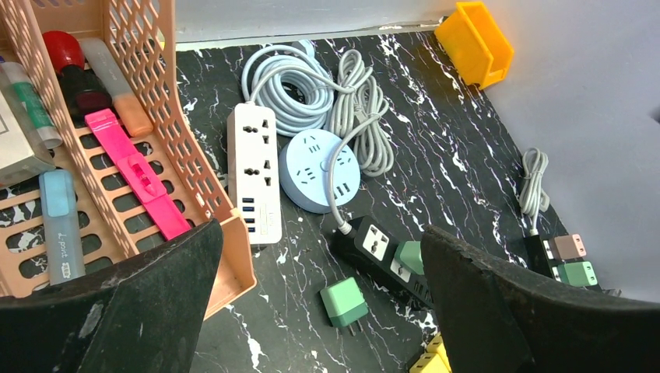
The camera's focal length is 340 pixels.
> From the camera's view, to reach the white adapter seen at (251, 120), which way must the green plug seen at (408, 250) travel horizontally?
left
> Is the black power strip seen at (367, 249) to the right of the white adapter or to the left of it, in the image?
right
> Taking the white adapter as the starting point, is the green cube seen at (345, 303) up or down in the frame?
down
> Do you think the green cube seen at (345, 303) is narrow enough for the gripper fingers if they open to 2 cm?
No.
> As the camera sees it, how much left or right, up or down, and forward or back does the green cube seen at (345, 303) need to travel to get to the black power strip seen at (367, 249)? Give it in centimetres. Count left and down and forward as positive.
[-2.8, -5.8, +2.1]
> In image coordinates, must the green plug move up or down to reach the white adapter?
up
> I need to know whether the white adapter is too wide for fingers that open to 10 cm. Is it?
No.
